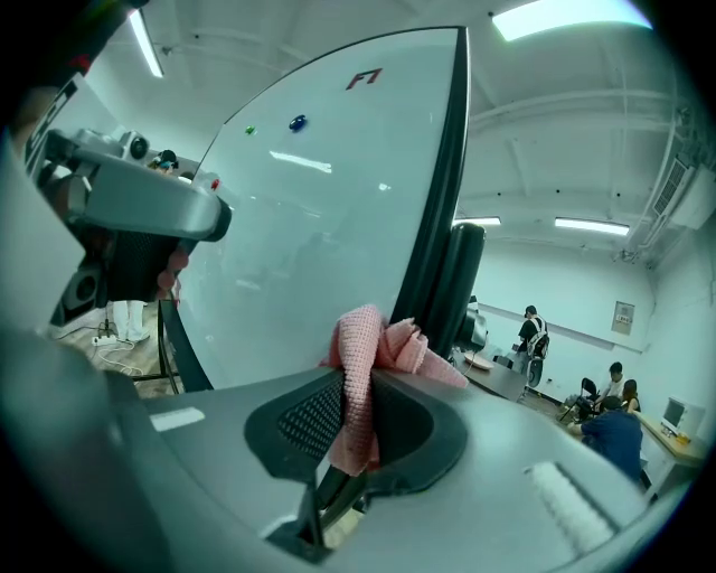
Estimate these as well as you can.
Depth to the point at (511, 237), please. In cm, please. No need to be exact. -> Roughly 299 cm from the viewpoint.
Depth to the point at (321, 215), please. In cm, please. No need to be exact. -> Roughly 16 cm from the viewpoint.
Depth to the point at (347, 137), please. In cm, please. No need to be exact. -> Roughly 15 cm from the viewpoint.
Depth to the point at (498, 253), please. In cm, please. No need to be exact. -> Roughly 319 cm from the viewpoint.
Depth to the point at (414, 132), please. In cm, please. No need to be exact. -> Roughly 12 cm from the viewpoint.
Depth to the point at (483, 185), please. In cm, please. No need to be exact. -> Roughly 230 cm from the viewpoint.
